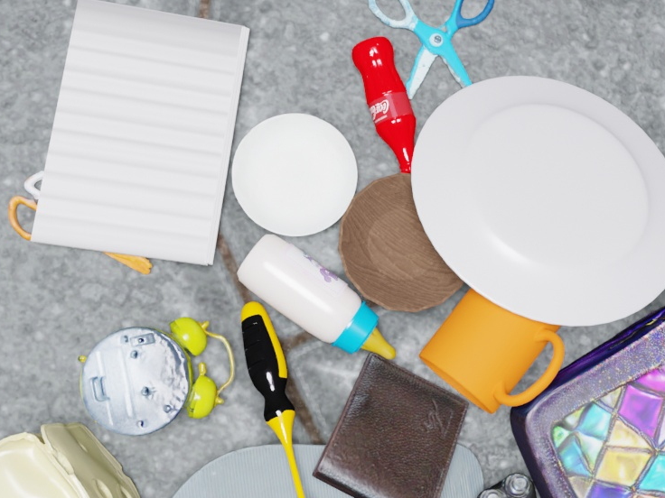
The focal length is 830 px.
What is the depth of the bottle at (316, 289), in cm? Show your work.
Edge pixels: (247, 254), (395, 357)
Actual size across the line of sight ≈ 14.8 cm
Size in the image = √((395 - 247)² + (357 - 254)²) = 180 px
Depth = focal length × actual size / size in the image = 830 × 14.8 / 180 = 68.2 cm
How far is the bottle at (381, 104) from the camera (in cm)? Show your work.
Edge pixels: (367, 39), (410, 172)
Actual size across the line of sight ≈ 12.0 cm
Size in the image = √((410 - 367)² + (172 - 39)²) = 140 px
Depth = focal length × actual size / size in the image = 830 × 12.0 / 140 = 71.1 cm
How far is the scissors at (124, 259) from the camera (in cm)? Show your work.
Edge pixels: (30, 175), (148, 274)
Actual size across the line of sight ≈ 12.6 cm
Size in the image = √((148 - 30)² + (274 - 175)²) = 154 px
Depth = focal length × actual size / size in the image = 830 × 12.6 / 154 = 67.9 cm
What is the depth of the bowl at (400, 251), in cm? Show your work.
Edge pixels: (365, 187), (425, 310)
Actual size across the line of sight ≈ 11.7 cm
Size in the image = √((425 - 365)² + (310 - 187)²) = 137 px
Depth = focal length × actual size / size in the image = 830 × 11.7 / 137 = 70.9 cm
